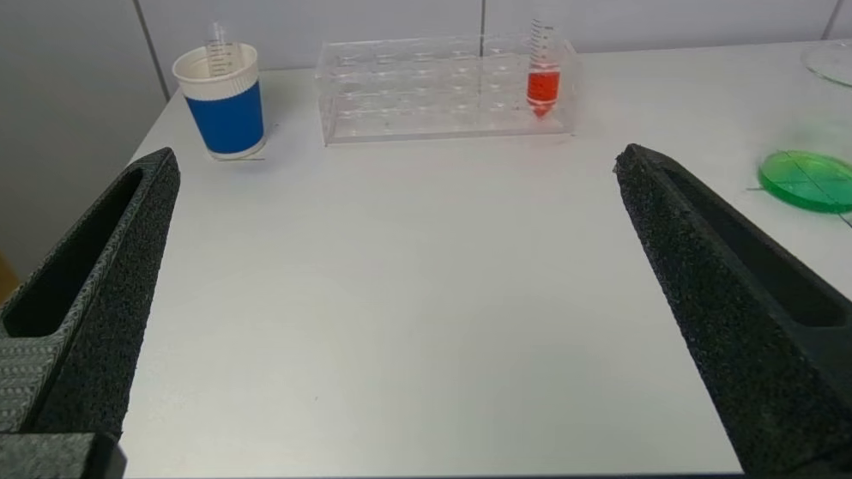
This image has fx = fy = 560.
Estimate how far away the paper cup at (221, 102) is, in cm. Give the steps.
Physical span: about 6.7 cm
Opposite edges: (189, 106), (260, 99)
Apparent span = sqrt((260 - 189)^2 + (106 - 99)^2) = 71 px
Depth = focal length * physical span / apparent span = 560 * 6.7 / 71 = 52.8 cm
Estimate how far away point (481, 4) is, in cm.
63.8
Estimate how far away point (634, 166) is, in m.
0.114
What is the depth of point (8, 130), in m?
0.819
